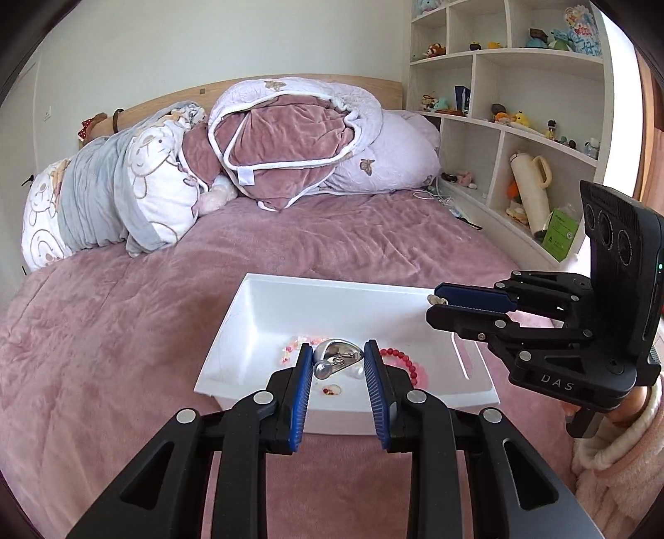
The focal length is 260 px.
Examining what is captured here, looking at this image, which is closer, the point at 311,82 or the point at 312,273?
the point at 312,273

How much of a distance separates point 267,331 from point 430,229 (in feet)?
1.79

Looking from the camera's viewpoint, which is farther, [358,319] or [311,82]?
[311,82]

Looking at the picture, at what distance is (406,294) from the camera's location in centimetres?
32.9

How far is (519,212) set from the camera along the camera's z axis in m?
0.63

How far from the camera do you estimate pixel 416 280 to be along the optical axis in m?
0.52

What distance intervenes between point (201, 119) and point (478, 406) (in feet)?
4.34

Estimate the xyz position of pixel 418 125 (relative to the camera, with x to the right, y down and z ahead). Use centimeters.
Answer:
(34.0, -64.6, 83.9)

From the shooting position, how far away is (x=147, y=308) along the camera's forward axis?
1.166 ft

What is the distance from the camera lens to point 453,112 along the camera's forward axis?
77.2 cm

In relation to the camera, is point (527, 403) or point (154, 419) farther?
point (527, 403)

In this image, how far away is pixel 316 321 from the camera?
360 mm

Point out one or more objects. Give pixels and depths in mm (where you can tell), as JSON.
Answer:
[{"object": "fluffy sleeve", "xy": [614, 456]}, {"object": "pink blanket", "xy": [125, 332], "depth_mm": 323}, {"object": "silver earring", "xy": [336, 358], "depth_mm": 130}, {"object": "red bead bracelet", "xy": [406, 361]}, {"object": "pastel bracelet", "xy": [291, 346]}, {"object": "white tray", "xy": [266, 315], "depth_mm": 356}]

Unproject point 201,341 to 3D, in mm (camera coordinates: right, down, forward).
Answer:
(-190, 79, 321)

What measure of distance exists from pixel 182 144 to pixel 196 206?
0.25m

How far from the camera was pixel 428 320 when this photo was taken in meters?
0.15

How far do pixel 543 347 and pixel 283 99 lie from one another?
87.4 centimetres

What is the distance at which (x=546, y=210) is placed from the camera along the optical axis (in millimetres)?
502
